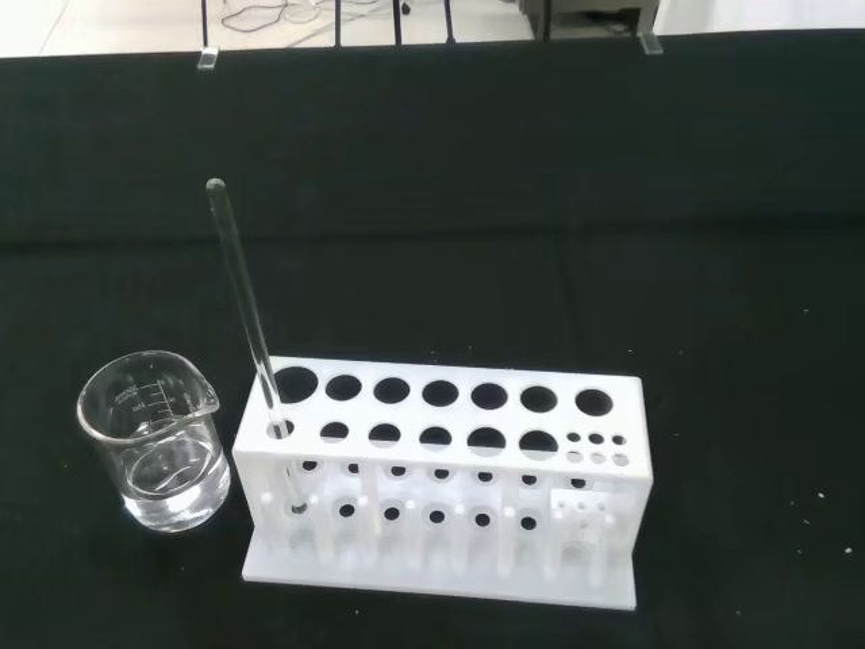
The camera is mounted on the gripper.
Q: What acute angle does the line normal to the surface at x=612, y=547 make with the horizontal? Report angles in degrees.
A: 7°
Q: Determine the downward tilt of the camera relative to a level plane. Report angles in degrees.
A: 46°
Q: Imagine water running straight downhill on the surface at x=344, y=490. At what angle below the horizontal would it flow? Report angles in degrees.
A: 5°
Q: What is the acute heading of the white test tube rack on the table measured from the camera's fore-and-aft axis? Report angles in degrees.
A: 84°
